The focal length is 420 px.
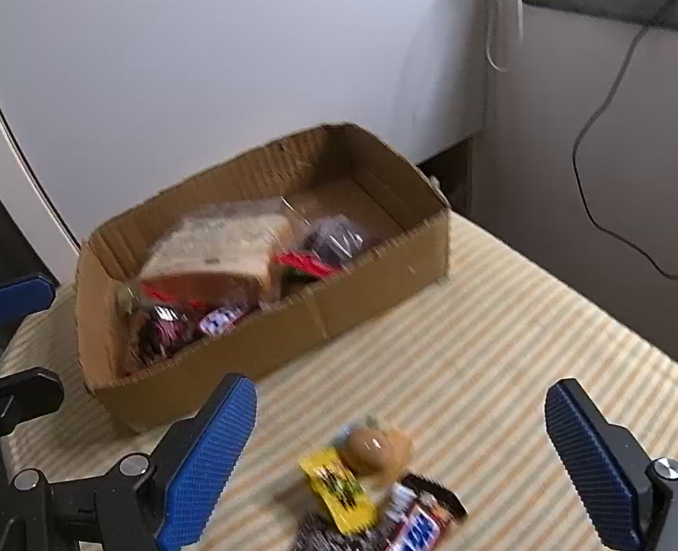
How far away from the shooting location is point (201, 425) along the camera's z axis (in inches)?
3.54

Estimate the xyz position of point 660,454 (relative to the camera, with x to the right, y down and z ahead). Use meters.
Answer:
(0.179, 0.106, 0.169)

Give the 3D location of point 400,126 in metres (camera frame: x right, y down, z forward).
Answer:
(0.082, -0.208, 0.550)

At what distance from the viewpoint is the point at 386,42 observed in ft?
1.49

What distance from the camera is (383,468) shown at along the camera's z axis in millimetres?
203

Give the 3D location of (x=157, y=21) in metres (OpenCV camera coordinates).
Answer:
(-0.176, -0.228, 0.305)

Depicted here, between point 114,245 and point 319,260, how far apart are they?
19.5 cm

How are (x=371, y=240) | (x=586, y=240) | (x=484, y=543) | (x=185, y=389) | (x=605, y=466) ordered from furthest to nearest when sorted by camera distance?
(x=586, y=240) > (x=371, y=240) > (x=185, y=389) > (x=484, y=543) > (x=605, y=466)

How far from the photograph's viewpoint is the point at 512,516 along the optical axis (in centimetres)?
17.6

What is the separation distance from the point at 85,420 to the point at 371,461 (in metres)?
0.22

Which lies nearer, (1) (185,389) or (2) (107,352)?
(1) (185,389)

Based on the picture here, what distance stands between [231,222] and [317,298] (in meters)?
0.10

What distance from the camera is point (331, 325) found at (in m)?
0.26

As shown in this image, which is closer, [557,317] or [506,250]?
[557,317]

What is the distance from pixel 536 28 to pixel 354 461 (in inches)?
21.09

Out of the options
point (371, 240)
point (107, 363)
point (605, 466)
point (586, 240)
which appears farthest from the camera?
point (586, 240)

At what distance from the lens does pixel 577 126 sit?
1.490ft

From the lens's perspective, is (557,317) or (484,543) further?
(557,317)

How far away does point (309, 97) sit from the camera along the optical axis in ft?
1.47

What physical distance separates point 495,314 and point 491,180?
1.587 feet

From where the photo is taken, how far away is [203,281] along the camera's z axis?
0.27m

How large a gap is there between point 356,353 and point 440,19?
1.498ft

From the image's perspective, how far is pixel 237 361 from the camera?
236mm
